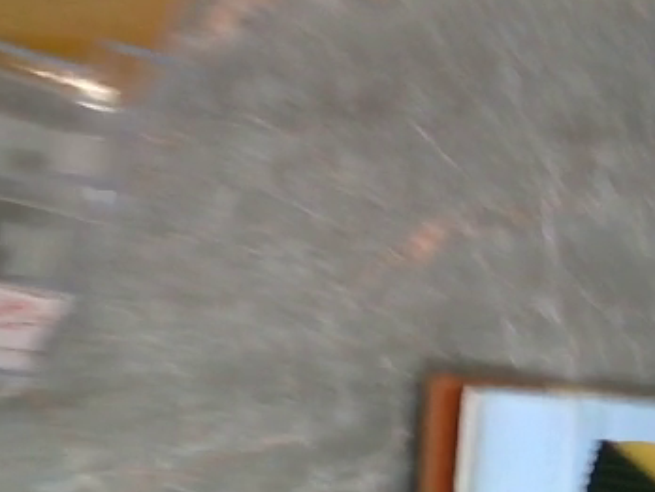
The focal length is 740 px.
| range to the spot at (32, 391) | 0.221 m |
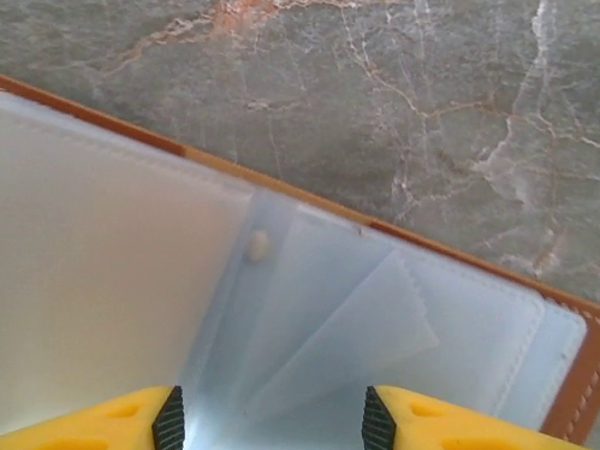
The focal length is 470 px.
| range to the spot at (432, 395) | 0.100 m |
